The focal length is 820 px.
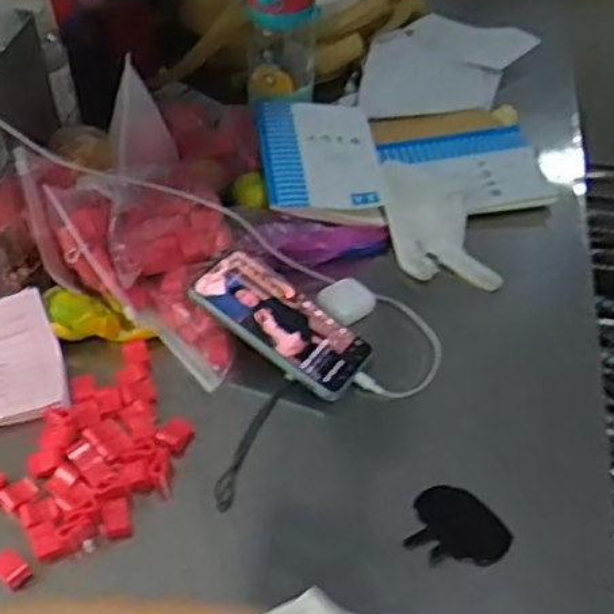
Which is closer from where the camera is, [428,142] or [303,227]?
[303,227]

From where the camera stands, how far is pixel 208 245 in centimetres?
75.0

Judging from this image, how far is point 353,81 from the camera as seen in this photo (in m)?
0.99

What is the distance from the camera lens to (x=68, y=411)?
0.67 metres

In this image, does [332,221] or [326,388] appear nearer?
[326,388]

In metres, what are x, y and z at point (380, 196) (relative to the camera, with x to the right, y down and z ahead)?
(0.074, -0.110, 0.839)

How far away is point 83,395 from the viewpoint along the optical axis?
69.8 centimetres

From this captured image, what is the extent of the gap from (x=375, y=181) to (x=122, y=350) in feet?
1.02

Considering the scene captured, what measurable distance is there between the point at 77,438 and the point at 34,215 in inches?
8.00

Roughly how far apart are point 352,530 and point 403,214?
18.86 inches

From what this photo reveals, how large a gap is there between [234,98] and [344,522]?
56.7 centimetres

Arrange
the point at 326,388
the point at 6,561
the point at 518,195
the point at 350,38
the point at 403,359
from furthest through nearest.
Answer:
the point at 350,38
the point at 518,195
the point at 403,359
the point at 326,388
the point at 6,561

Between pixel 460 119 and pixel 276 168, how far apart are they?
23.2cm

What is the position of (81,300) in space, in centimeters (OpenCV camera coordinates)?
(-20.3, -0.6, 73.0)

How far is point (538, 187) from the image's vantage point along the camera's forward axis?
2.843 ft

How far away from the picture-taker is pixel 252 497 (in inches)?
45.68

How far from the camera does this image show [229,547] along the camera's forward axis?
1.20 metres

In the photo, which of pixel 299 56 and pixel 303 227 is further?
pixel 299 56

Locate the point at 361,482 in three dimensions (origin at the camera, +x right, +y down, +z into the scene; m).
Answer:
(0.072, 0.232, 1.082)

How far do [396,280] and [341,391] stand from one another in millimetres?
165

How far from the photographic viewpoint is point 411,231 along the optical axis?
0.81 meters

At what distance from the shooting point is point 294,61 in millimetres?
901

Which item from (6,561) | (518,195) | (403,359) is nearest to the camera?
(6,561)
